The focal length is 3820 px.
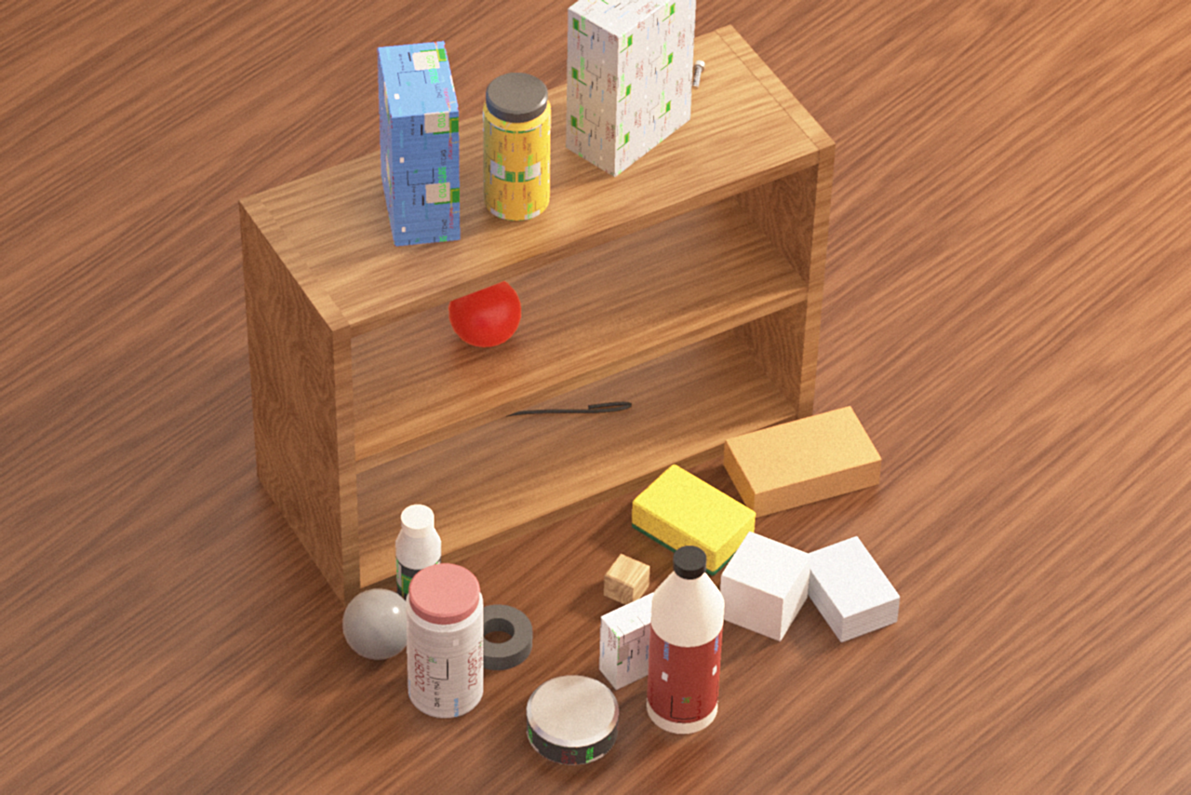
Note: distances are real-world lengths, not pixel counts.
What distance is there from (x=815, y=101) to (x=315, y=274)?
0.909 m

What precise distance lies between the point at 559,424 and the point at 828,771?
1.608ft

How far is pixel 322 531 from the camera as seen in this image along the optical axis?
3625mm

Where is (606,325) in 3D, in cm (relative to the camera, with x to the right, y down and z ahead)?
(1.0, -6.9, 364.2)

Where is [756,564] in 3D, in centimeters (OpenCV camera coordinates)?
(15.2, 15.8, 361.1)

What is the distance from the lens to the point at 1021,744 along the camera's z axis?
3.546 metres

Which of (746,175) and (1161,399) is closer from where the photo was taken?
(746,175)

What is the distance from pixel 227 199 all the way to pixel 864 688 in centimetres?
92.0

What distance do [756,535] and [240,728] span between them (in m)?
0.523

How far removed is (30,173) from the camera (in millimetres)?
4061

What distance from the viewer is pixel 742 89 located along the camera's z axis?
361.3 cm

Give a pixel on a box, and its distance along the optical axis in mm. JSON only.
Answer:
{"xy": [419, 143], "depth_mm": 3370}

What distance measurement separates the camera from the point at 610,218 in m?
3.487

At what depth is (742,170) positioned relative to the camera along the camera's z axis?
3.534 m

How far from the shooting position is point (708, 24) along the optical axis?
4.250 m

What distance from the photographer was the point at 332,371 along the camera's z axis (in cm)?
342.0
